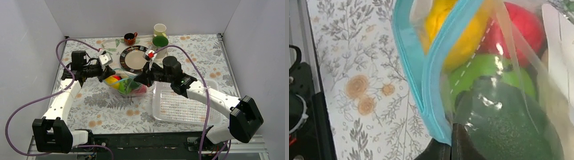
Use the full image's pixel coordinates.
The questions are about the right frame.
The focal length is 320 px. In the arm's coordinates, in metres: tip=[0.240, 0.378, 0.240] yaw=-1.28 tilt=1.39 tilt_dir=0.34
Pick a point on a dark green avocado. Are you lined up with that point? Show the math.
Dark green avocado: at (514, 135)
Where the gripper would land if lowered vertically: (451, 131)
Gap right in the image ≈ 0.025 m
Gap up in the image ≈ 0.007 m
Image right, in the arm's axes = (cos(yaw), sin(yaw)) = (cos(-1.28), sin(-1.28)) = (0.287, -0.958)
Image up, in the arm's axes = (-sin(yaw), cos(yaw)) = (0.958, 0.287)
Move = gap right × image right + gap up × image up = 0.025 × (0.287, -0.958) + 0.007 × (0.958, 0.287) = (0.014, -0.022) m
New position = tip + move = (0.240, 0.378) + (0.014, -0.022) = (0.254, 0.356) m
Length of the move = √(0.014² + (-0.022)²) = 0.026 m
Lined up (within 0.02 m)? 0.026 ≥ 0.02, so no
